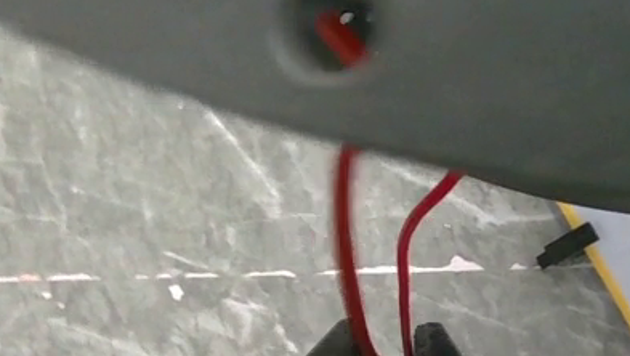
[request] Say whether the spot at (186, 164) is located less than 30 inches from the camera that shot this.
[1] No
[2] Yes
[reply] 2
[request] Roughly how far is the spot at (10, 223) from the spot at (180, 154) in the actual scene?
[1] 1.9 inches
[2] 3.7 inches
[reply] 2
[request] How much is the distance from the spot at (186, 164) to the spot at (518, 283)?
[1] 8.2 inches
[2] 4.2 inches
[reply] 1
[request] Checking: how far is the spot at (79, 345) from the spot at (61, 265)?
[1] 1.7 inches
[2] 2.7 inches
[reply] 1
[request] If I'm looking through this camera, how far away is the spot at (10, 223)?
[1] 3.6 inches
[2] 14.7 inches
[3] 1.8 inches
[4] 7.3 inches
[reply] 2
[request] Along the viewing direction, how far away is the spot at (518, 283)?
[1] 16.1 inches
[2] 27.6 inches
[reply] 1
